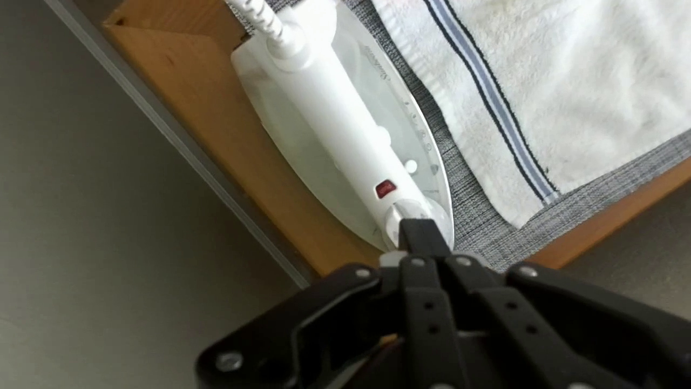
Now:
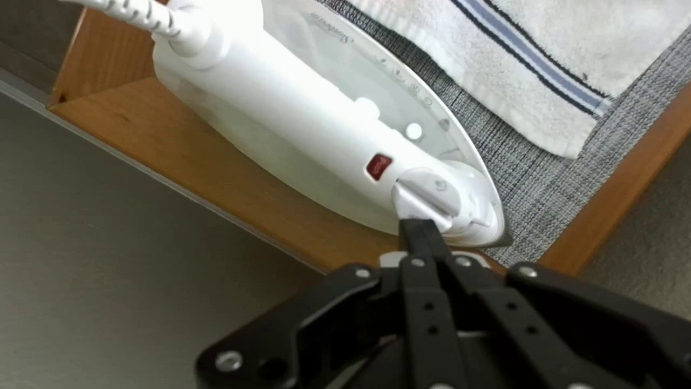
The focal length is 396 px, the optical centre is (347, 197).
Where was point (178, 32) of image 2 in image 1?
[281, 41]
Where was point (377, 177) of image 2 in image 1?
[380, 196]
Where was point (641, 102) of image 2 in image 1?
[579, 204]
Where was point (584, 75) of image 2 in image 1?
[546, 169]
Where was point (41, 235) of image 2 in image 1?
[21, 124]
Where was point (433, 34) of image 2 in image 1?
[450, 96]
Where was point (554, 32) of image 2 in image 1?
[537, 128]
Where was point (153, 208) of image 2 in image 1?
[131, 134]
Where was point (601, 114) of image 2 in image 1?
[548, 202]
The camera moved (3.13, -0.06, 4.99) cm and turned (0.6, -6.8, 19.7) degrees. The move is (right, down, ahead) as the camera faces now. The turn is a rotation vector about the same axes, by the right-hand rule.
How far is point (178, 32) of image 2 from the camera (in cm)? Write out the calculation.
Match in image 1: (281, 41)
Lens distortion: small
Without the rotation = (281, 41) rotated by (-0.6, 6.8, -19.7) degrees = (281, 71)
Parallax in x = 281 - 178 = 103 px
Pixels from centre = 281 - 347 = -66 px
Depth = (focal length · move right - pixels from centre · move ahead) / parallax = (396 · 3.13 - (-66) · 4.99) / 103 = (1239.48 - (-329.34)) / 103 = 1568.82 / 103 = 15.2 cm
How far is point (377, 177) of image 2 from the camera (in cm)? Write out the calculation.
Match in image 1: (380, 196)
Lens distortion: small
Without the rotation = (380, 196) rotated by (-0.6, 6.8, -19.7) degrees = (425, 181)
Parallax in x = 425 - 377 = 48 px
Pixels from centre = 425 - 347 = 78 px
Depth = (focal length · move right - pixels from centre · move ahead) / parallax = (396 · 3.13 - 78 · 4.99) / 48 = (1239.48 - 389.22) / 48 = 850.26 / 48 = 17.7 cm
